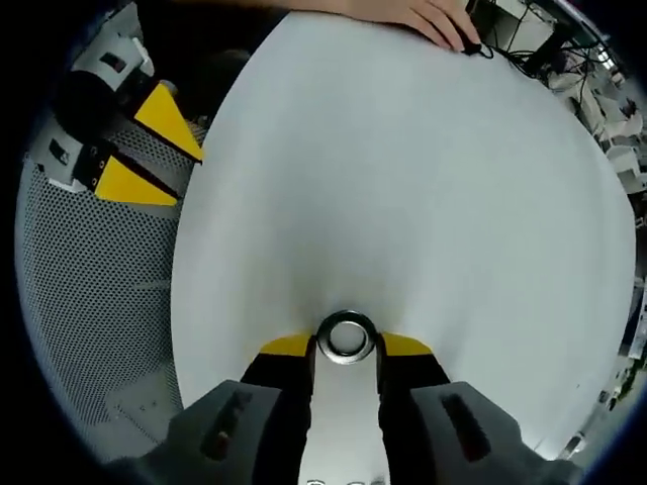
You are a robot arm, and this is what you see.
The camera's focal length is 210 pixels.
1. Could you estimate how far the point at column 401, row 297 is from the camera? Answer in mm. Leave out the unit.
122
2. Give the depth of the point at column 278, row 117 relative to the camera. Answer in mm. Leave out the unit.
131
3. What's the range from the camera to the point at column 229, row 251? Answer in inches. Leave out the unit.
4.9
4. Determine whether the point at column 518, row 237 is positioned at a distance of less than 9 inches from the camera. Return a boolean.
true
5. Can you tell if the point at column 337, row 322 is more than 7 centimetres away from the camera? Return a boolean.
true
